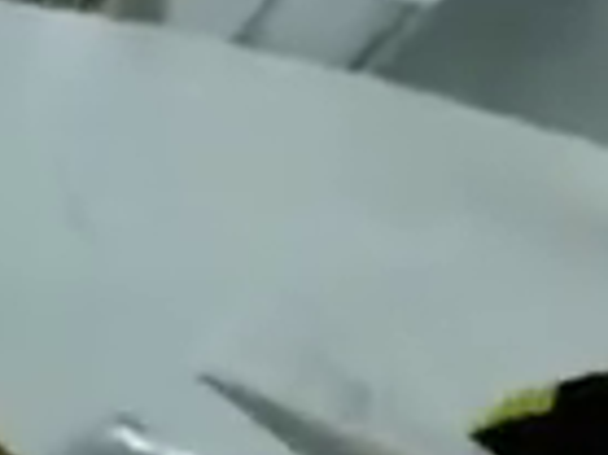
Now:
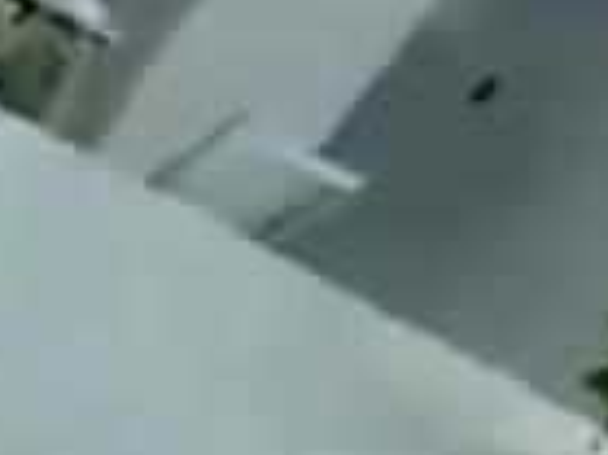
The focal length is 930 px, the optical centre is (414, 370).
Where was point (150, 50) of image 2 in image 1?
out of view
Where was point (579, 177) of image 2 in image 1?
out of view
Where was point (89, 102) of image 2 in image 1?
out of view
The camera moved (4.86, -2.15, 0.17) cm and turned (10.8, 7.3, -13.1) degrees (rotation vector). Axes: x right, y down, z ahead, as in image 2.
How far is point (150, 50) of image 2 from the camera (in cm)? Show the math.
Same point in image 1: out of view, so can't triangulate
Depth by eye ~ 261.3 cm
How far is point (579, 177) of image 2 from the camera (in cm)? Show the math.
Same point in image 1: out of view, so can't triangulate
Depth by eye ~ 310.3 cm
